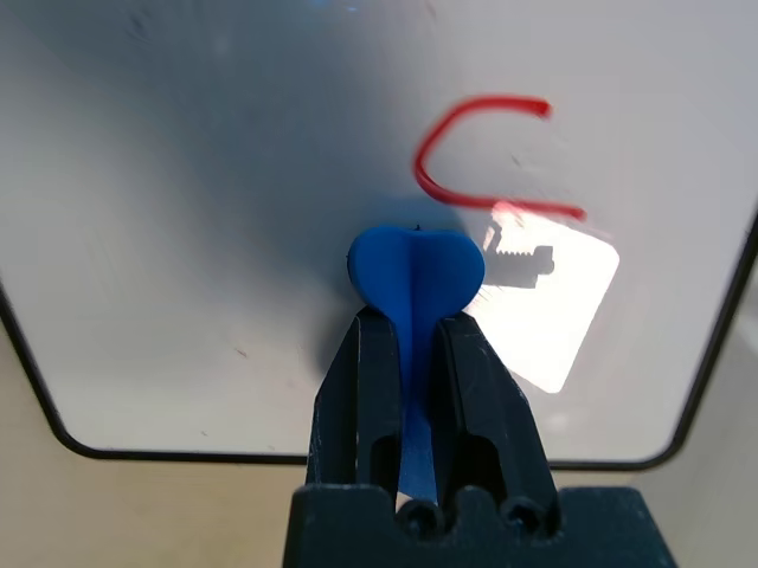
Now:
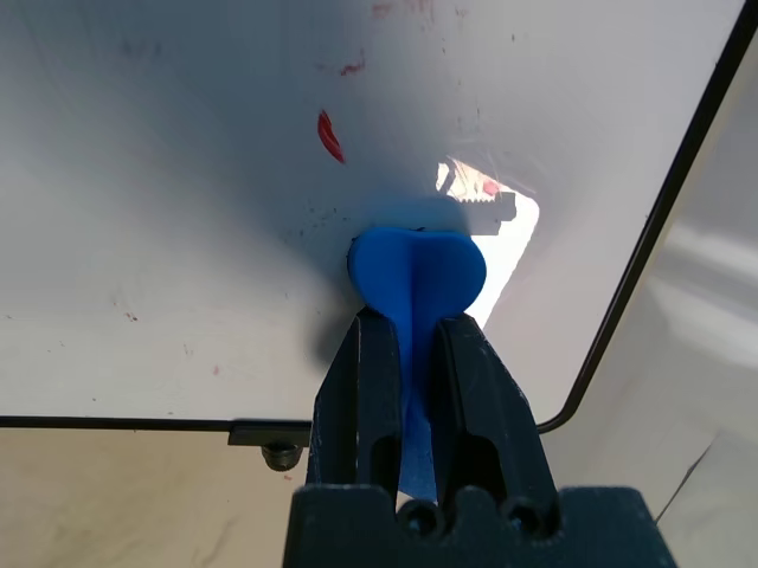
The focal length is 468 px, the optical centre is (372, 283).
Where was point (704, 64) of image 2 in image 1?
out of view
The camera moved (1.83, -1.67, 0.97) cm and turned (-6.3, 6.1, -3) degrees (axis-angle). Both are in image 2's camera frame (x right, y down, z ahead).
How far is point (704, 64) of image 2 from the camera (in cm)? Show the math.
Same point in image 1: out of view, so can't triangulate
Depth by eye ≈ 10.7 cm
